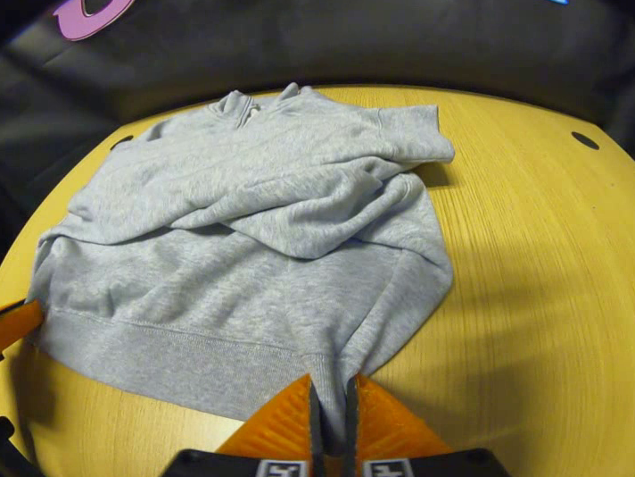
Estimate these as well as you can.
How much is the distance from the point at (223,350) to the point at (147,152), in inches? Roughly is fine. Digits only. 12
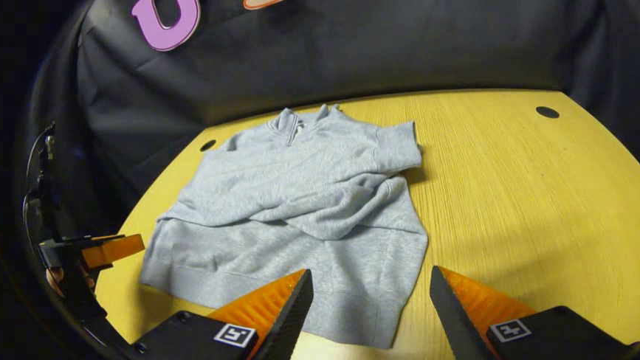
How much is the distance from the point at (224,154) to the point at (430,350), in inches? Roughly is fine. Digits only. 20
